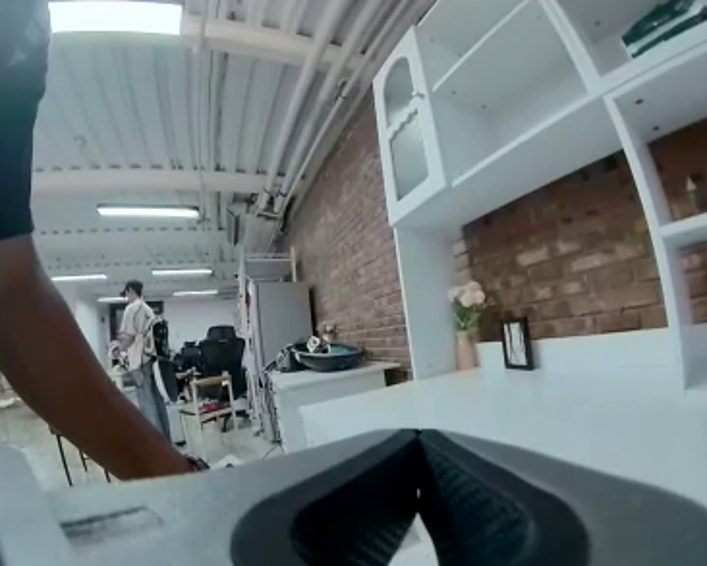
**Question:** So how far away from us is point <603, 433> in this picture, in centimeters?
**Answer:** 28.0 centimeters.

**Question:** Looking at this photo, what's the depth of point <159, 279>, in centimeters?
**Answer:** 491.8 centimeters.

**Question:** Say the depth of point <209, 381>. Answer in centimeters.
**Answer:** 241.4 centimeters.

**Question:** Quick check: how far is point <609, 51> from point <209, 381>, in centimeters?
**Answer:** 307.4 centimeters.

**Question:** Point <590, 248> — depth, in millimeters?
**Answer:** 621 millimeters.

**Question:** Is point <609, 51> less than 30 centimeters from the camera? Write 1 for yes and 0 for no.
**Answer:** 0

